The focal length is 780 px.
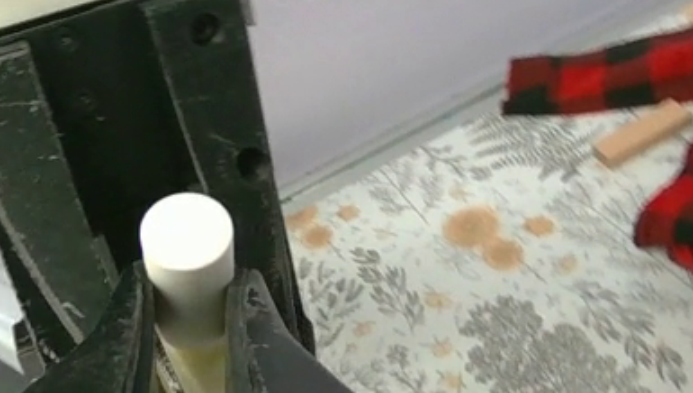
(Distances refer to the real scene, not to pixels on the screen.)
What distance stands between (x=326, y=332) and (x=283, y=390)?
59.3 centimetres

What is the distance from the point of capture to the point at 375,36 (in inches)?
31.73

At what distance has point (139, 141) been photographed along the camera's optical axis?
7.41 inches

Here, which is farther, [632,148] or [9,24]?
[632,148]

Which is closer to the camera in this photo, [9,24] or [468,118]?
[9,24]

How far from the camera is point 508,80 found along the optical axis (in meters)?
0.785

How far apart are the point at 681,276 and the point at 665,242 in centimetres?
2.9

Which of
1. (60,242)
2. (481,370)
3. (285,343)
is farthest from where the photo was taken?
(481,370)

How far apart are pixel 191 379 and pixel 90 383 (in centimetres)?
6.1

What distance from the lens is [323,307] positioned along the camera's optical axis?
2.266 feet

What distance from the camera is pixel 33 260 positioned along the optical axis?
158mm

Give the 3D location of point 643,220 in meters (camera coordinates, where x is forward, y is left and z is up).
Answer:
(0.617, -0.211, -0.017)

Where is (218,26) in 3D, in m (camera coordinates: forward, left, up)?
(0.176, 0.030, 0.039)

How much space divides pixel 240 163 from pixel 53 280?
0.050 m

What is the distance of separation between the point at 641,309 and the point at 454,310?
13.1 centimetres

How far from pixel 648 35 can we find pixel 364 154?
0.944ft

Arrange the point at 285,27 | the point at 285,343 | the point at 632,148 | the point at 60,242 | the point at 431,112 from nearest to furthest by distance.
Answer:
the point at 285,343 < the point at 60,242 < the point at 632,148 < the point at 285,27 < the point at 431,112

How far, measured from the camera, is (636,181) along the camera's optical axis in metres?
0.679

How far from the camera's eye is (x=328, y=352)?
658 mm

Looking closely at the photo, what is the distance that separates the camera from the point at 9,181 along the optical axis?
0.522 feet

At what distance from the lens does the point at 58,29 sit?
172 mm

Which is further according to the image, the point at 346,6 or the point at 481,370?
the point at 346,6

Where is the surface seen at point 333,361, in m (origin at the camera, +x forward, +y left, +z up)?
(0.649, 0.013, -0.135)
